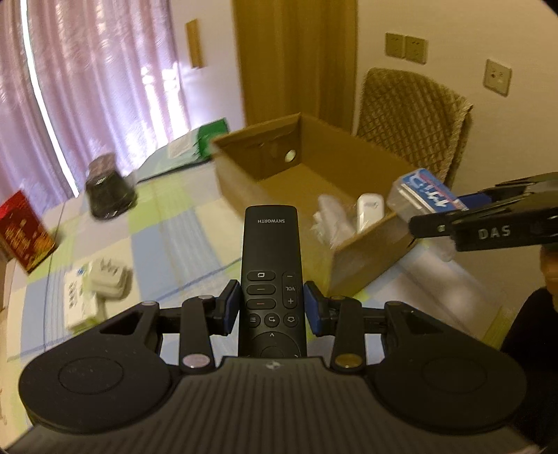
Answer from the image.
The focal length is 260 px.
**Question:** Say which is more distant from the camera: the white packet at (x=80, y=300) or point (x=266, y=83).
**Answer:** point (x=266, y=83)

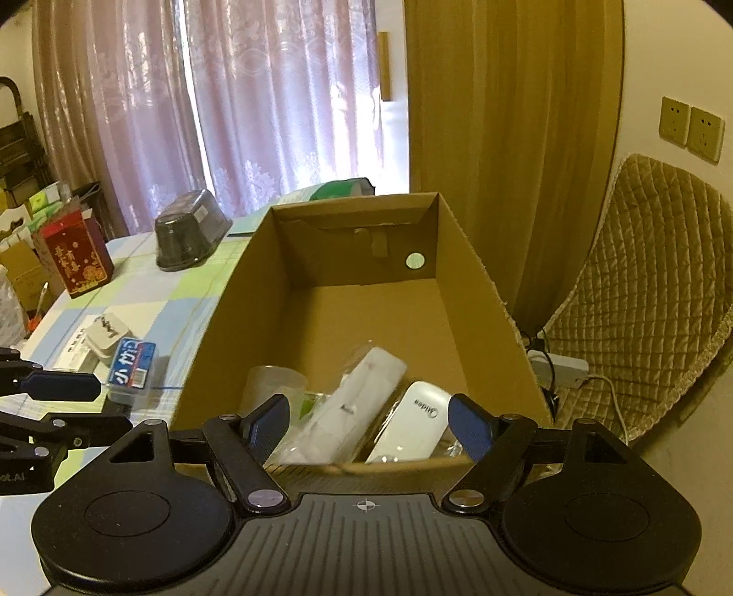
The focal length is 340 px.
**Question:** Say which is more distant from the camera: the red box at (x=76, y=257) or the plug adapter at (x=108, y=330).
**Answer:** the red box

